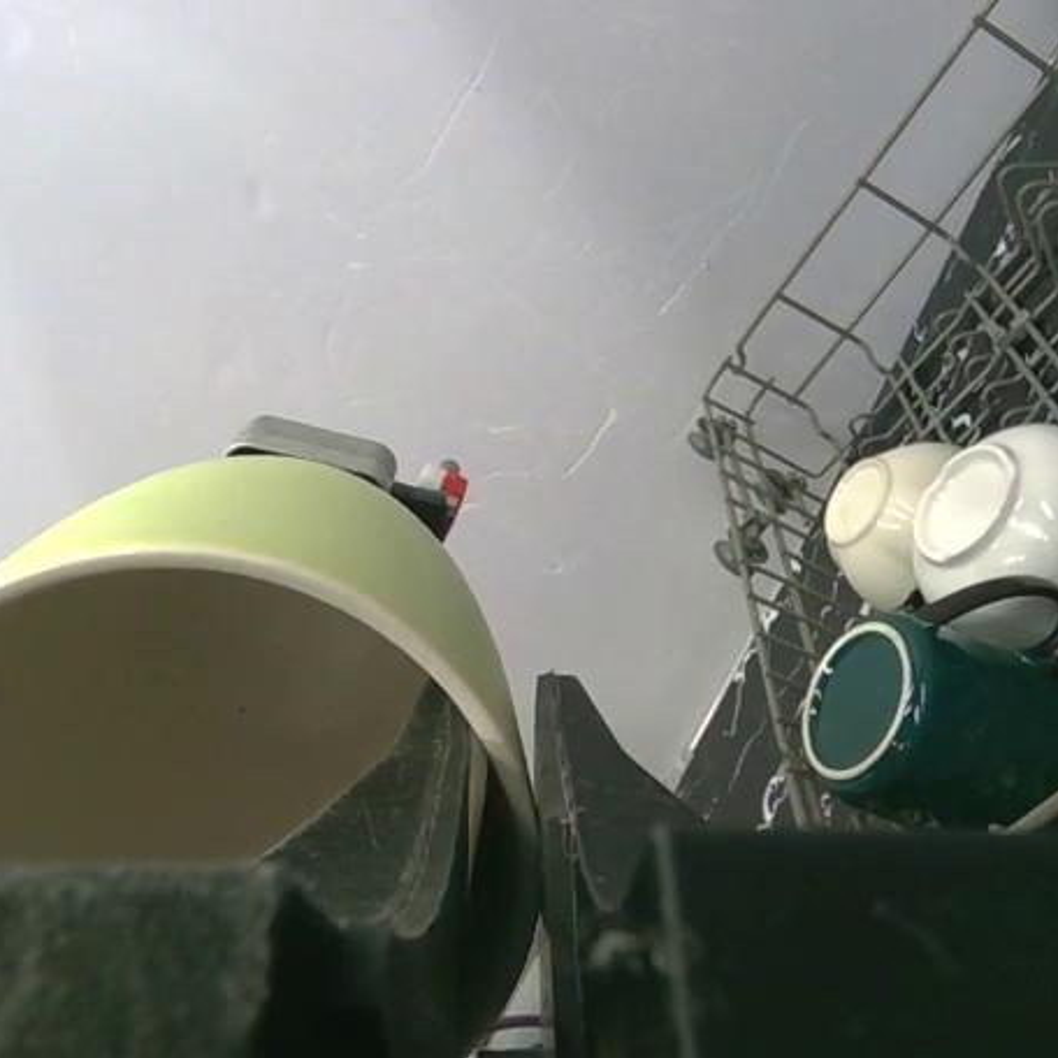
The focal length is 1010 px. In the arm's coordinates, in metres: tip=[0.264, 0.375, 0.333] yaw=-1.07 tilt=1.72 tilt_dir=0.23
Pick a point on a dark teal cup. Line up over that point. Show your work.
Dark teal cup: pixel (933, 720)
Where the gripper would land: right of the picture
Error right in the picture ≈ -0.059 m
Error up in the picture ≈ 0.175 m
Picture right, in the arm's axes = (cos(yaw), sin(yaw)) = (cos(-1.07), sin(-1.07)) = (0.480, -0.877)
Picture up, in the arm's axes = (-sin(yaw), cos(yaw)) = (0.877, 0.480)
Move = error right × picture right + error up × picture up = -0.059 × (0.480, -0.877) + 0.175 × (0.877, 0.480) = (0.125, 0.136) m
New position = tip + move = (0.264, 0.375) + (0.125, 0.136) = (0.389, 0.511) m
Length of the move = √(0.125² + 0.136²) = 0.185 m
Lined up already (within 0.02 m)? 0.185 ≥ 0.02, so no
